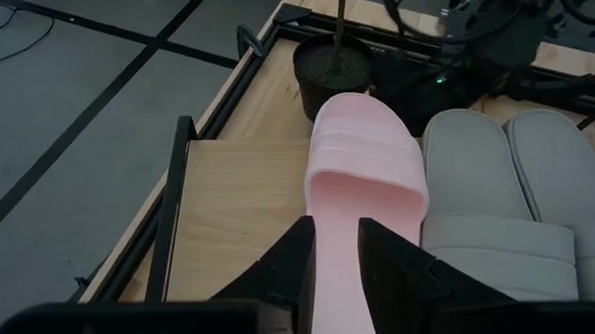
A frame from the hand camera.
The range from the camera to the spot at (435,275) is 6.6 cm.
Looking at the spot at (264,8) and the spot at (340,14), the one further back is the spot at (264,8).
From the lens, the spot at (537,95) is about 57.8 cm away.
Out of the spot at (119,15) and the spot at (296,71), closest to the camera is the spot at (296,71).
